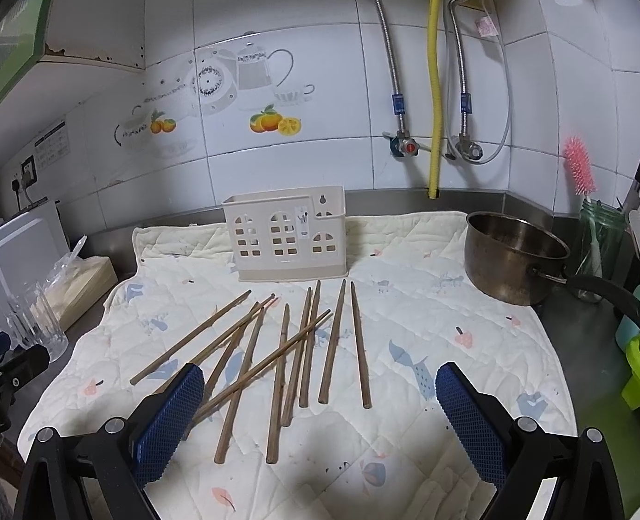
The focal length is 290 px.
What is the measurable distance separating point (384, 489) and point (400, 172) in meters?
0.538

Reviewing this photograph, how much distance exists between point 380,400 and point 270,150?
480mm

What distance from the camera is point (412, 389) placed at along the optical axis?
25.0cm

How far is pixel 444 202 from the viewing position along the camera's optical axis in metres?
0.547

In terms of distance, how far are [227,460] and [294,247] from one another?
0.327m

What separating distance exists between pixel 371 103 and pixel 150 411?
572 mm

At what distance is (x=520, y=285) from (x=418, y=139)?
1.127 feet

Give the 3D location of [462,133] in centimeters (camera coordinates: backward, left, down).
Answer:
(-47.1, -27.7, -25.4)

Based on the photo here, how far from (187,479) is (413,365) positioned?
0.252m

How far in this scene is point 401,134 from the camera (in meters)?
0.479

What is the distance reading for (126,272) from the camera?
610mm

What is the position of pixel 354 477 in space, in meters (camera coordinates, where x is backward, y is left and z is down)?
(-0.174, -0.027, 0.168)

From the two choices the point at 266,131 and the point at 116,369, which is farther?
the point at 266,131

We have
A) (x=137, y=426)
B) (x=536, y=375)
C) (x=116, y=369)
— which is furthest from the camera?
(x=116, y=369)

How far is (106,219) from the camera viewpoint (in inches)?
22.88

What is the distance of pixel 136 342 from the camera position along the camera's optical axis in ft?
1.144

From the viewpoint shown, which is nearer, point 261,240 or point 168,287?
point 261,240

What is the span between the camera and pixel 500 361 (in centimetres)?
26.2

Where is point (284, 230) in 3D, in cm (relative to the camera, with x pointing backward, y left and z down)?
(-44.2, 5.4, -4.7)

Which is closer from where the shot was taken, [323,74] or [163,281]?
[323,74]

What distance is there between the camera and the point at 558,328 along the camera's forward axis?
295 millimetres

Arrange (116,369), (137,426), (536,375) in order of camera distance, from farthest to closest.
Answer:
(116,369)
(536,375)
(137,426)

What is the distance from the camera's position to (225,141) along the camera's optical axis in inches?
20.54
